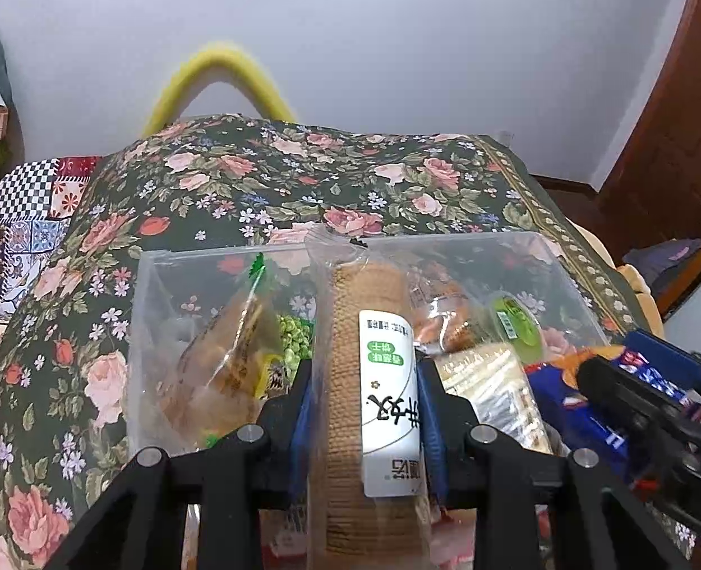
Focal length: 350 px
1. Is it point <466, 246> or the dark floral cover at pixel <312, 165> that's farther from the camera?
The dark floral cover at pixel <312, 165> lies farther out.
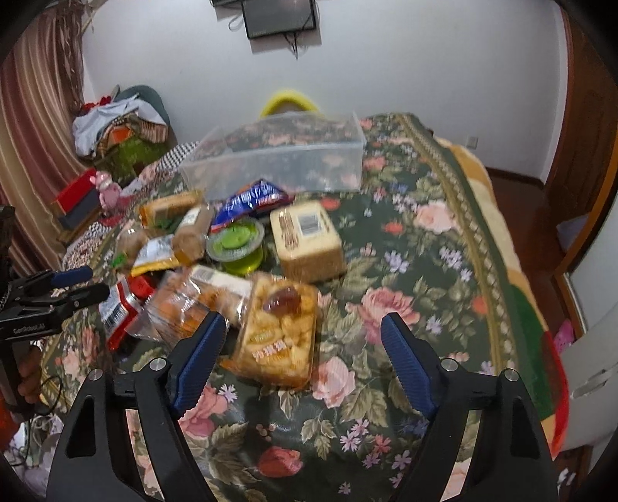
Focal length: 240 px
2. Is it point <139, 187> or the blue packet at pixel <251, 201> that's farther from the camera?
Point <139, 187> lies farther out.
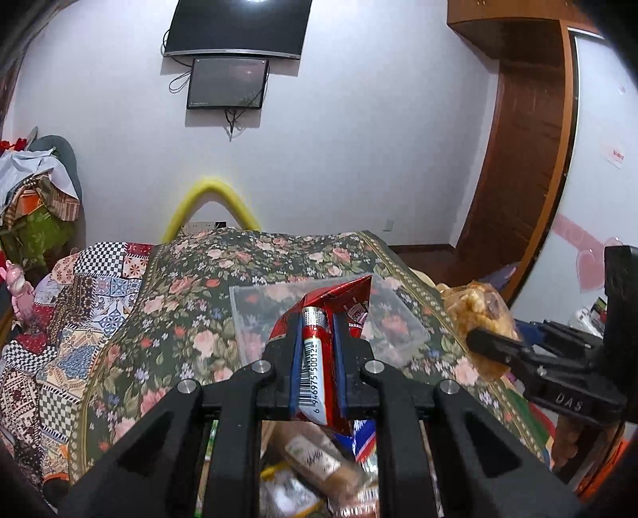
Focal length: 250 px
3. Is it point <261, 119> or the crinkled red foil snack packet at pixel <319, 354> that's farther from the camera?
Point <261, 119> lies farther out.
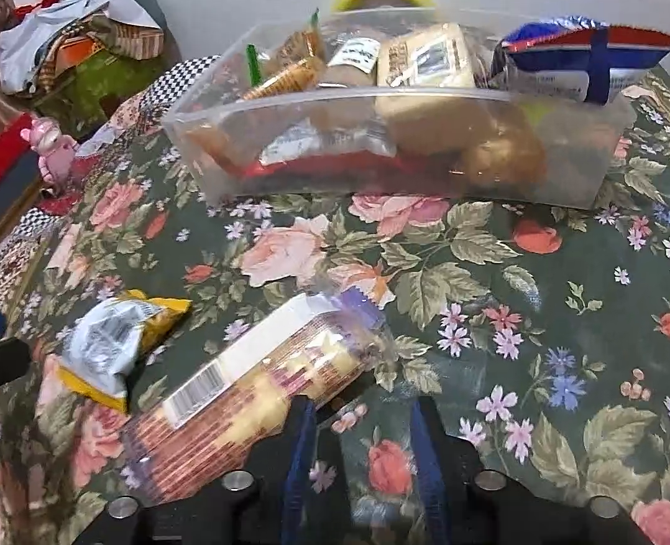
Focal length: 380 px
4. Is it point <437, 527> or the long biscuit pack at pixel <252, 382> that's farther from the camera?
The long biscuit pack at pixel <252, 382> lies farther out.
